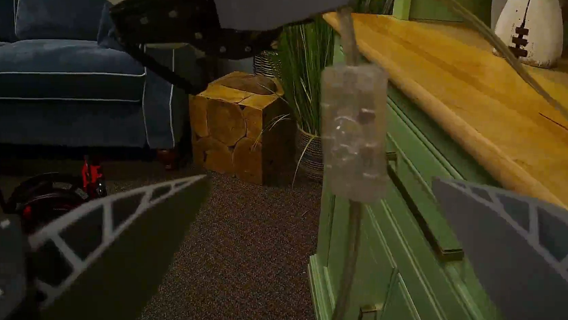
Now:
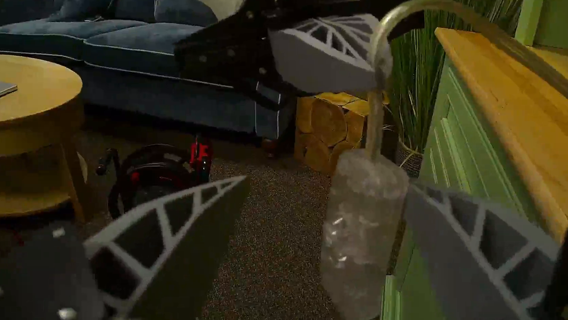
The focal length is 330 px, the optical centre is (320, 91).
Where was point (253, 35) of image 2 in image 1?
[183, 2]
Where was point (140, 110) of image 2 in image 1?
[14, 141]
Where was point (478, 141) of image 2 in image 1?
hidden
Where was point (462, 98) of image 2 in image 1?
hidden
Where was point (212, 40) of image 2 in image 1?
[144, 8]
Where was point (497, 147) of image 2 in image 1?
[398, 101]
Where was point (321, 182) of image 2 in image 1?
[227, 184]
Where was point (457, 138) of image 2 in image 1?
hidden
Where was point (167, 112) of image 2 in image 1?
[44, 139]
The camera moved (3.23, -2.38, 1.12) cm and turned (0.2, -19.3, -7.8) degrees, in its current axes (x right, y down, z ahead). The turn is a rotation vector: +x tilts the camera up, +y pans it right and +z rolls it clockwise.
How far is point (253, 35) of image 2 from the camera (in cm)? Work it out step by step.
Match in image 1: (183, 2)
Lens distortion: small
Corrected for the turn = (183, 2) rotated by (-0.2, 19.3, 7.8) degrees = (313, 0)
Parallax in x = 313 - 253 = 60 px
Pixels from centre = 313 - 320 = -7 px
Depth = (focal length * move right - pixels from centre * move ahead) / parallax = (330 * 3.23 - (-7) * 1.12) / 60 = (1065.9 - (-7.84)) / 60 = 1073.74 / 60 = 17.9 cm
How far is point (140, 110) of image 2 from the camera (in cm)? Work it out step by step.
Match in image 1: (14, 141)
Lens distortion: too large to triangulate
Depth by eye: about 158.4 cm
